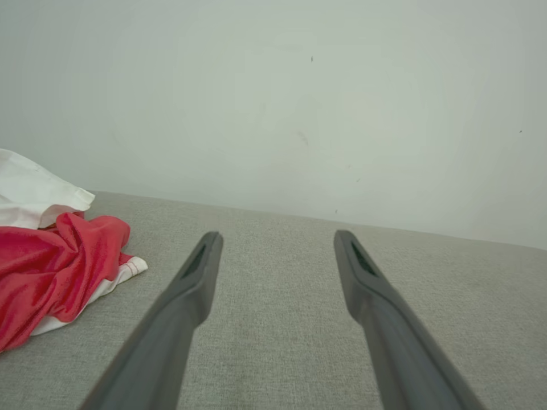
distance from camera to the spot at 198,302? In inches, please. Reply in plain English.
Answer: Relative to the camera, the spot at 198,302 sits at a depth of 3.1 inches.
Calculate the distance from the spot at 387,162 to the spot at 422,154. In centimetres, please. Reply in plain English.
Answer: The Euclidean distance from the spot at 387,162 to the spot at 422,154 measures 8.6 centimetres.
